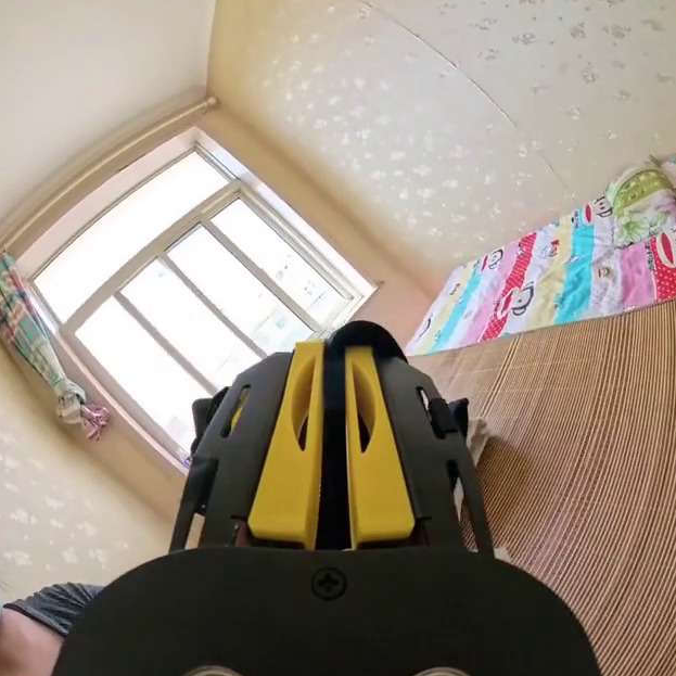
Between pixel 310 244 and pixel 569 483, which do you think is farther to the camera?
pixel 310 244

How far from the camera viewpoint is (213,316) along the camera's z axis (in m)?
1.90

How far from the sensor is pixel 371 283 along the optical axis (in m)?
2.00

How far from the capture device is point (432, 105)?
115.1cm

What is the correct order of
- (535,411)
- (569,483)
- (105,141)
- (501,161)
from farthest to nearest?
(105,141), (501,161), (535,411), (569,483)

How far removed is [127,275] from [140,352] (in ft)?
1.78

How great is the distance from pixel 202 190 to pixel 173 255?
1.905 ft

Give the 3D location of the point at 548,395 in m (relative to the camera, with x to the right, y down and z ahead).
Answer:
(0.485, 0.127, 0.607)

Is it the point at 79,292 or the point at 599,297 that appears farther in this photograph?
the point at 79,292

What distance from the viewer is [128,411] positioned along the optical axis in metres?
1.57

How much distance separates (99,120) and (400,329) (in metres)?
2.55

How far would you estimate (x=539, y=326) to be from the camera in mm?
800

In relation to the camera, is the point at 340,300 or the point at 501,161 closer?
the point at 501,161

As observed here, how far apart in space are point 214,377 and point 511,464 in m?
1.68

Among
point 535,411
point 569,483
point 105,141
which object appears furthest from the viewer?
point 105,141

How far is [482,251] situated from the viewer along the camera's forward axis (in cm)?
154.0

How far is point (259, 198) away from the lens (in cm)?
211.1

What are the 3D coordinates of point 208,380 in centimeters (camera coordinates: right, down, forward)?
(-79.6, 25.7, 178.5)

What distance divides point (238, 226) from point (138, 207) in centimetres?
79.2

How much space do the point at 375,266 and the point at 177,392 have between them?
5.001ft

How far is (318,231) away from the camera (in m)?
2.01

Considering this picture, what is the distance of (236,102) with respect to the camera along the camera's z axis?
73.06 inches

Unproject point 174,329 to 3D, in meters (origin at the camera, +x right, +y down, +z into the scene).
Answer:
(-1.055, -0.062, 1.819)
